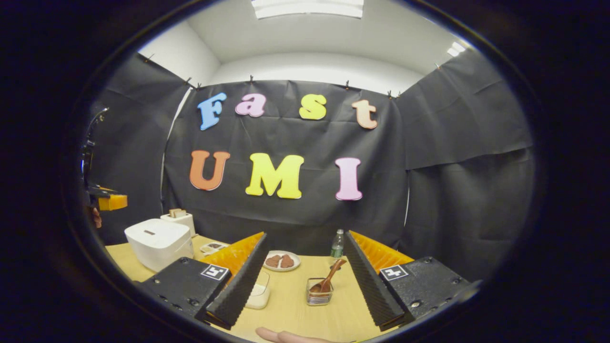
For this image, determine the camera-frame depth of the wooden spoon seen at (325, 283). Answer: 13.8 inches
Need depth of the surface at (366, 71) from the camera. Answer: 46.2 inches
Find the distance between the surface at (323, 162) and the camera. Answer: 37.7 inches
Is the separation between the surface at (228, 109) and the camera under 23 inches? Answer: No
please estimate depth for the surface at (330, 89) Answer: 42.3 inches
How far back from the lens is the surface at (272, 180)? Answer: 36.4 inches
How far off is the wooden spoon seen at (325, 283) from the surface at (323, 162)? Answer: 30.1 inches
